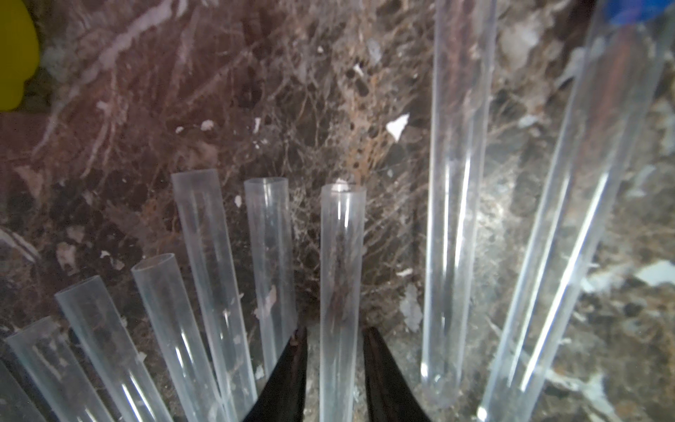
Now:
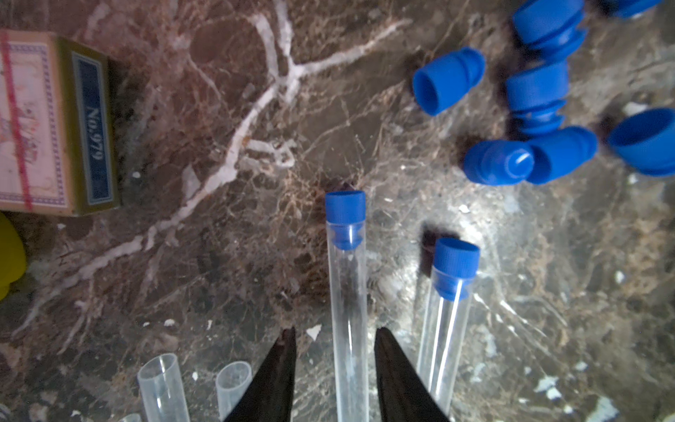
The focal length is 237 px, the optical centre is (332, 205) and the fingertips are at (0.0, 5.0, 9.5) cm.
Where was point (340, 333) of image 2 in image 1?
[438, 123]
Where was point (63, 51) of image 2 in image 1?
out of view
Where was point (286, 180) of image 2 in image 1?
out of view
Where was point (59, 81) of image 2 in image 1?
out of view
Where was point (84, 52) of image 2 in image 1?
out of view
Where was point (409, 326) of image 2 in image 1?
[541, 109]
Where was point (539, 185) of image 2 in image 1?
out of view
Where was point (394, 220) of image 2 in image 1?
out of view
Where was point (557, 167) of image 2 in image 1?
out of view
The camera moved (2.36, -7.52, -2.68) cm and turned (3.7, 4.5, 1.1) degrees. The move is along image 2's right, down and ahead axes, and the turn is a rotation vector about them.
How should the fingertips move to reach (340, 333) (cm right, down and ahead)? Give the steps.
Same point in image 1: (438, 123)
Lens distortion: small
With the camera's turn undone = (438, 123) rotated by (-3.7, -4.5, -1.1) degrees = (413, 140)
Shift in y = 140 - 333 = -193 px
Pixels from centre = 140 - 205 = -65 px
Depth = (focal length · move down - pixels from centre · move ahead) / shift = (237 · (-7.52) - (-65) · (-2.68)) / (-193) = (-1782.24 - 174.2) / (-193) = -1956.44 / (-193) = 10.1 cm
Right of the camera ≈ 0.4 cm
Down from the camera ≈ 5.1 cm
Offset = (right, down, depth) - fingertips = (0.4, 5.1, 10.1) - (0.0, 5.0, 9.5) = (0.4, 0.1, 0.6) cm
Between the fingers? yes
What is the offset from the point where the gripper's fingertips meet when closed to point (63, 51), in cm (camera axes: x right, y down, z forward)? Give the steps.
Same point in image 1: out of view, so can't triangulate
Depth ≈ 8.0 cm
Right of the camera ≈ -9.2 cm
Down from the camera ≈ -4.9 cm
Offset = (right, down, depth) - fingertips = (-9.2, -4.9, 8.0) - (0.0, 5.0, 9.5) = (-9.2, -9.9, -1.5) cm
Between the fingers? no
